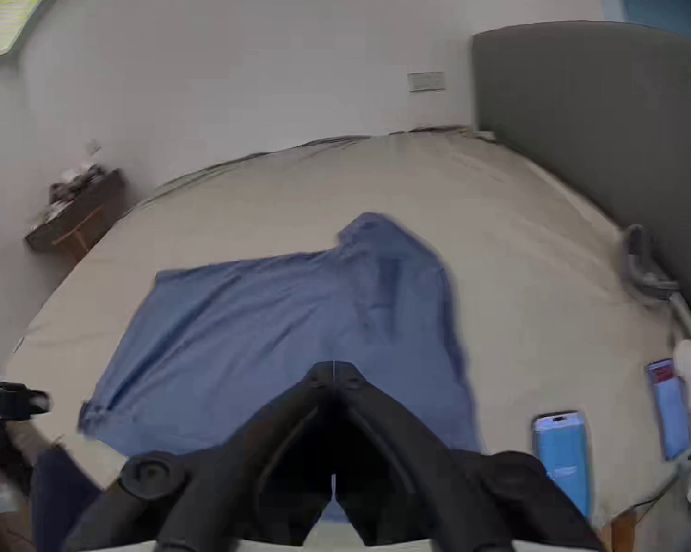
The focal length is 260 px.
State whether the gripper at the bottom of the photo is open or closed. The gripper appears closed, with its tips together.
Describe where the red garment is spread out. The garment is blue, not red, and it is spread out on the bed.
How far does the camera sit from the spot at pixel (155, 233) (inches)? 31.1 inches
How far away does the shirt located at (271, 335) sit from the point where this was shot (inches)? 15.9 inches
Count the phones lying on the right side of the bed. Two phones.
